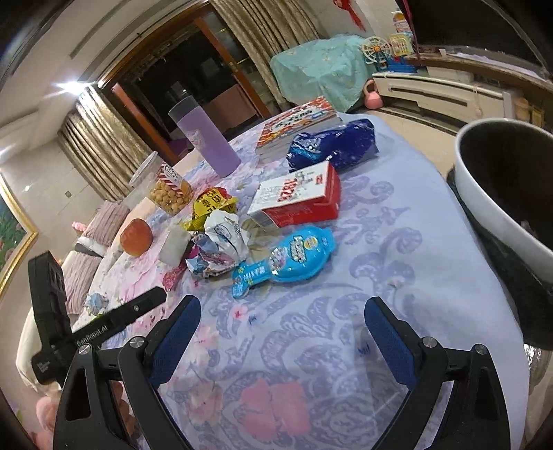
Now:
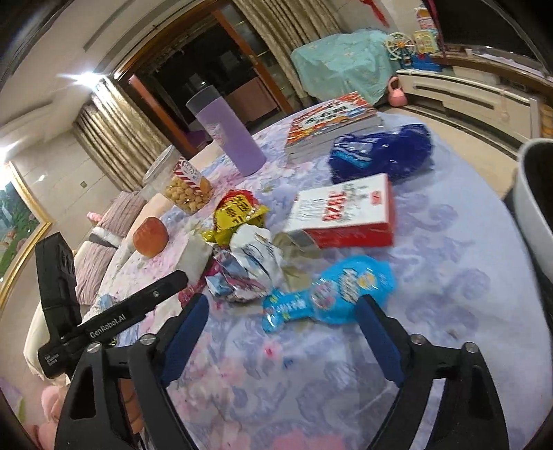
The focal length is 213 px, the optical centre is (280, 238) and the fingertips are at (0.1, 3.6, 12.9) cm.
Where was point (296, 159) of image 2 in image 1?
[265, 159]
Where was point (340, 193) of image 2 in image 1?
[293, 180]
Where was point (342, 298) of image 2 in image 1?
[292, 259]
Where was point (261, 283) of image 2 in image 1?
[230, 257]
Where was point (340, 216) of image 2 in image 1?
[291, 196]
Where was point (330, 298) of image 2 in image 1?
[283, 260]
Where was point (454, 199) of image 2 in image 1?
[392, 177]
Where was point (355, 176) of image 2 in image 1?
[308, 167]
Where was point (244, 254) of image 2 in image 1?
[215, 234]
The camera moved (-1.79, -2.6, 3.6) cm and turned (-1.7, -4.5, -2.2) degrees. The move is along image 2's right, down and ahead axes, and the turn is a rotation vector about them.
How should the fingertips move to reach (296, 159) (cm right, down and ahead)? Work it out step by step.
Match in image 1: (265, 159)
Lens distortion: too large to triangulate
Estimated depth ≈ 31.9 cm
Right of the camera ≈ 2.4 cm
Down from the camera ≈ -12.4 cm
From the fingertips = (right, down, depth) - fingertips = (2.4, -12.4, 31.9) - (0.1, 3.6, 12.9) = (2.3, -16.0, 19.0) cm
Would closing now pinch that exact spot? no
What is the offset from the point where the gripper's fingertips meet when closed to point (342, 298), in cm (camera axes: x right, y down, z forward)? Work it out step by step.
Match in image 1: (292, 259)
Lens distortion: too large to triangulate
Estimated depth ≈ 12.7 cm
Right of the camera ≈ 3.9 cm
Down from the camera ≈ 3.8 cm
From the fingertips = (right, down, depth) - fingertips = (3.9, 3.8, 12.7) - (0.1, 3.6, 12.9) = (3.8, 0.2, -0.2) cm
Would closing now pinch that exact spot? maybe
